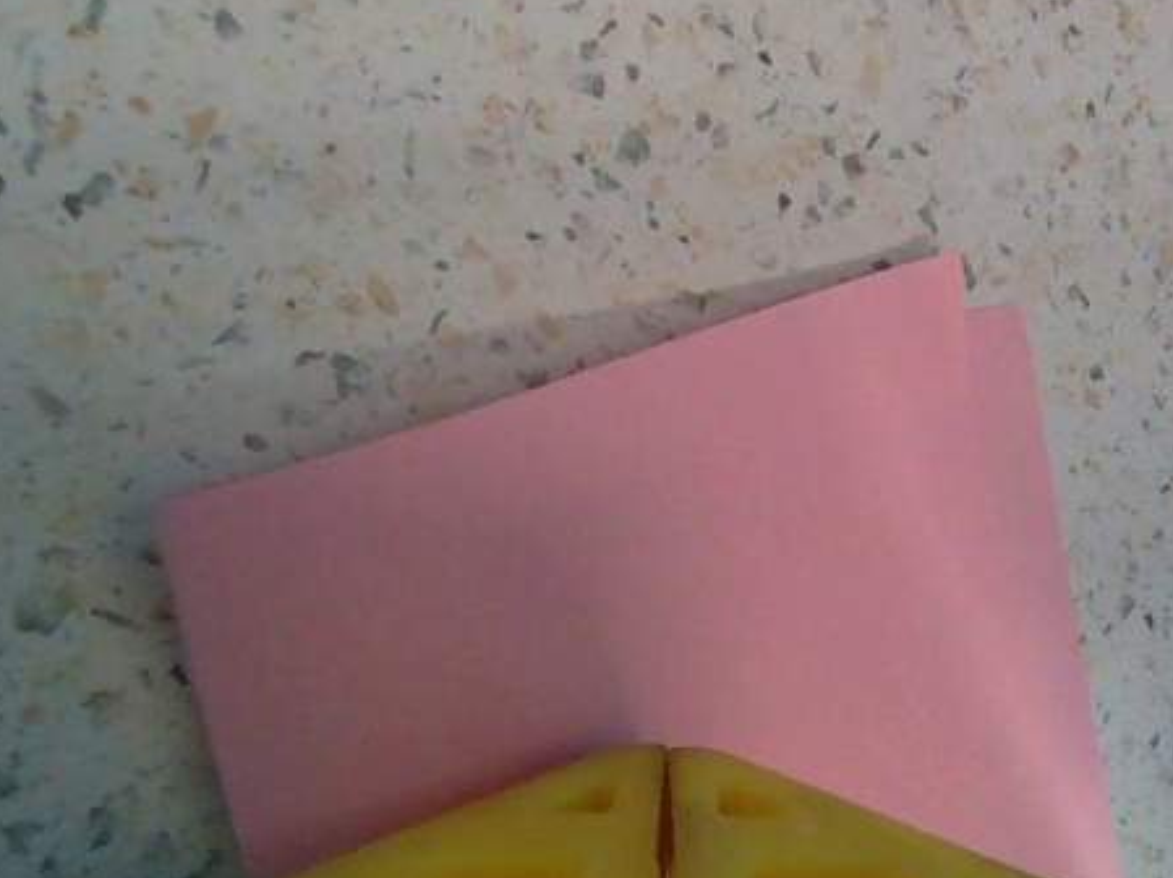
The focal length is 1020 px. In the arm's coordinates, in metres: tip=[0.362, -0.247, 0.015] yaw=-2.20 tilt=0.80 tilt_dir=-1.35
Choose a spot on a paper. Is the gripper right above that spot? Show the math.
Paper: at (625, 550)
Where the gripper would land: (645, 796)
Error right in the picture ≈ -0.003 m
Error up in the picture ≈ 0.023 m
Picture right, in the arm's axes = (cos(yaw), sin(yaw)) = (cos(-2.20), sin(-2.20)) = (-0.589, -0.808)
Picture up, in the arm's axes = (-sin(yaw), cos(yaw)) = (0.808, -0.589)
Move = error right × picture right + error up × picture up = -0.003 × (-0.589, -0.808) + 0.023 × (0.808, -0.589) = (0.020, -0.011) m
Goal = tip + move = (0.362, -0.247) + (0.020, -0.011) = (0.382, -0.258) m
Length of the move = √(0.020² + (-0.011)²) = 0.023 m
Lined up (within 0.02 m)? 0.023 ≥ 0.02, so no
